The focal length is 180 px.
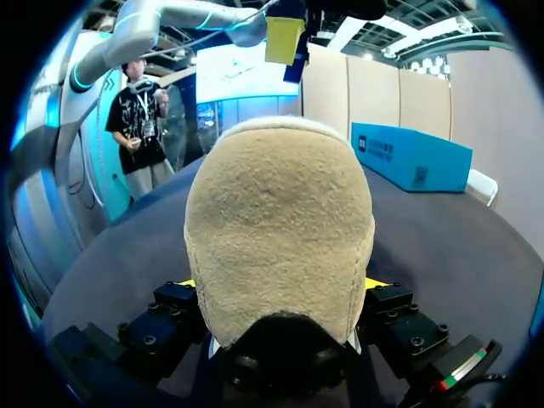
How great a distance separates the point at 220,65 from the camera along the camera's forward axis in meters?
1.282

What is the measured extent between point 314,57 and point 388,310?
7.345 ft

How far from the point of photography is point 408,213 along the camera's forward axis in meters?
0.251

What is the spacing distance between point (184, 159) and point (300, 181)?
2493 millimetres

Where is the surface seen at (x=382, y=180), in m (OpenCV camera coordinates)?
(0.251, -0.072, 0.402)

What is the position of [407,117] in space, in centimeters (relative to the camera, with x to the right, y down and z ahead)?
(174.9, -129.5, 184.6)

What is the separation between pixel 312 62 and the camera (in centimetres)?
146.9

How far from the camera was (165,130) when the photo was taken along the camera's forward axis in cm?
192.0

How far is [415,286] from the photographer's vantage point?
0.418ft

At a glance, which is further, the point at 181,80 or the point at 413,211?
the point at 181,80

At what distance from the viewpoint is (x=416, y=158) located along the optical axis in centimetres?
30.0

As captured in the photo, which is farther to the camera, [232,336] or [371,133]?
[371,133]

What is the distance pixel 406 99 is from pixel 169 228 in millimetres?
2891

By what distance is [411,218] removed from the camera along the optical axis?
0.777 ft

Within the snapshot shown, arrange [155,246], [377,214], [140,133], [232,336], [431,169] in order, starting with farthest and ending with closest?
[140,133] > [431,169] > [377,214] > [155,246] > [232,336]

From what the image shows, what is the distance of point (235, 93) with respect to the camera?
144.8 cm

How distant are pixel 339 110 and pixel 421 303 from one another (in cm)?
220.4

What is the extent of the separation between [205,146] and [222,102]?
598 mm

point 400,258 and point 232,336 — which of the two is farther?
point 400,258

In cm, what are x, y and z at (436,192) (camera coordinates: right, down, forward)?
(39.0, -4.2, 33.4)

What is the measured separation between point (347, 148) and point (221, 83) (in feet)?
6.263

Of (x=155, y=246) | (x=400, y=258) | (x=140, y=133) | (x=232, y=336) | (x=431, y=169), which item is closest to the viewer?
(x=232, y=336)

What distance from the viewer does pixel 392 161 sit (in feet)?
1.233
